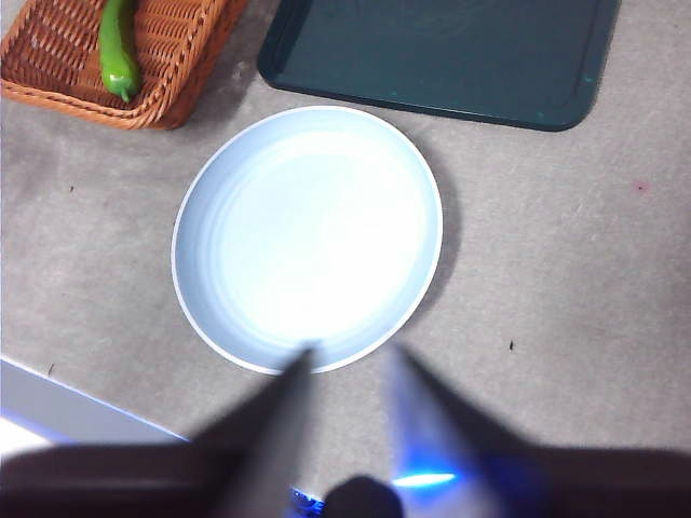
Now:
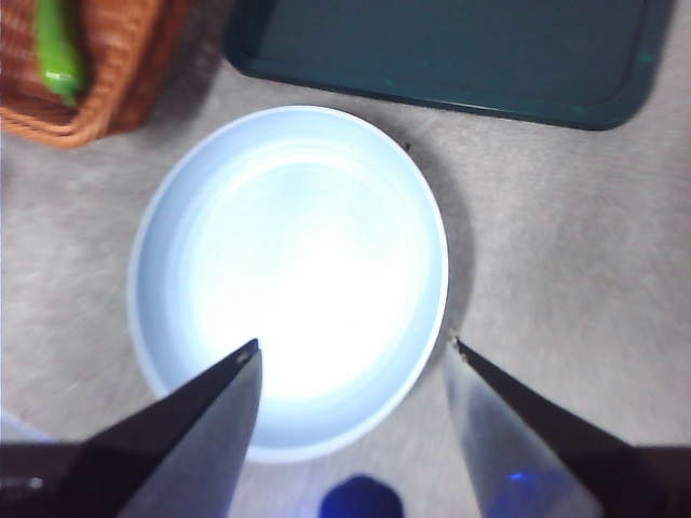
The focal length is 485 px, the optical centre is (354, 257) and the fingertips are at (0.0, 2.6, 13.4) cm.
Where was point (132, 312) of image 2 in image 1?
[173, 275]
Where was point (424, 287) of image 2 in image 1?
[421, 245]
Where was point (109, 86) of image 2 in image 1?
[166, 81]
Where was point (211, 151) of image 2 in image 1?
[246, 140]
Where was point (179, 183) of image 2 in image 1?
[217, 166]
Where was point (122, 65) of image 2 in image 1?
[179, 65]
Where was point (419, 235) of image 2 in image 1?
[417, 208]
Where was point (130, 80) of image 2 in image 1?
[185, 79]
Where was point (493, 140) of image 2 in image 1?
[475, 138]
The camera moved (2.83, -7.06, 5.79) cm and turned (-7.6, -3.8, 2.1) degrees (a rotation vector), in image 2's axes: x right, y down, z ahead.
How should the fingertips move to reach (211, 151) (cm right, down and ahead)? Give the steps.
Same point in image 1: (246, 140)
Lens distortion: small
Corrected for the turn = (246, 140) rotated by (7.6, 3.8, -2.1) degrees = (270, 75)
Shift in y = 75 - 151 = -76 px
Pixels from centre = 75 - 257 = -182 px
Depth = (focal length * move down - pixels from centre * move ahead) / shift = (485 * (-7.06) - (-182) * 5.79) / (-76) = (-3424.1 - (-1053.78)) / (-76) = -2370.32 / (-76) = 31.2 cm
Right of the camera = (x - centre x) * depth / focal length = (211 - 354) * 31.2 / 485 = -9.2 cm
Down from the camera = (y - centre y) * depth / focal length = (151 - 257) * 31.2 / 485 = -6.8 cm
From the fingertips = (right, down, depth) - fingertips = (-9.2, -6.8, 31.2) - (0.0, 2.6, 13.4) = (-9.2, -9.4, 17.8) cm
Would closing now pinch that exact spot? no
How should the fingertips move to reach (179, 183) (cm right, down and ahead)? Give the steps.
Same point in image 1: (217, 166)
Lens distortion: small
Corrected for the turn = (217, 166) rotated by (7.6, 3.8, -2.1) degrees = (243, 104)
Shift in y = 104 - 183 = -79 px
Pixels from centre = 104 - 257 = -153 px
Depth = (focal length * move down - pixels from centre * move ahead) / shift = (485 * (-7.06) - (-153) * 5.79) / (-79) = (-3424.1 - (-885.87)) / (-79) = -2538.23 / (-79) = 32.1 cm
Right of the camera ≈ -11.4 cm
Down from the camera ≈ -4.8 cm
From the fingertips = (right, down, depth) - fingertips = (-11.4, -4.8, 32.1) - (0.0, 2.6, 13.4) = (-11.4, -7.4, 18.7) cm
Would closing now pinch that exact spot? no
